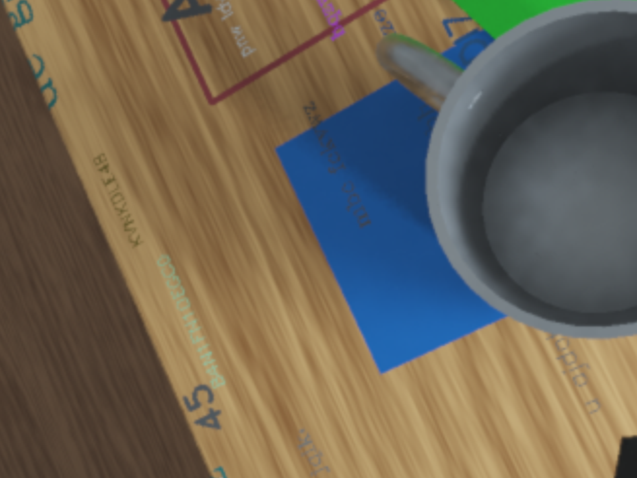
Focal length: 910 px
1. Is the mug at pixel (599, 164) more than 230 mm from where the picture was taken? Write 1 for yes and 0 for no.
1
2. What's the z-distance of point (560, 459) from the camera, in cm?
about 33 cm
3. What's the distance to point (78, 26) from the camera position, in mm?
about 393 mm
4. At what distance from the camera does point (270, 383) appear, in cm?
about 36 cm
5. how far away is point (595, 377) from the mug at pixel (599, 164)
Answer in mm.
about 75 mm
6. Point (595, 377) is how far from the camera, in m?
about 0.33 m
